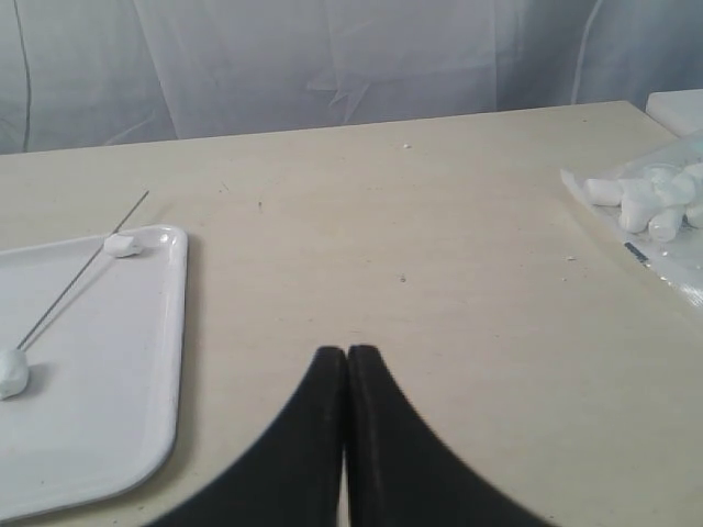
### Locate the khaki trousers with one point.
This photo doesn't show any khaki trousers.

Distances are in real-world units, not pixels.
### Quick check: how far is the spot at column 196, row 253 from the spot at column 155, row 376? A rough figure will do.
6 inches

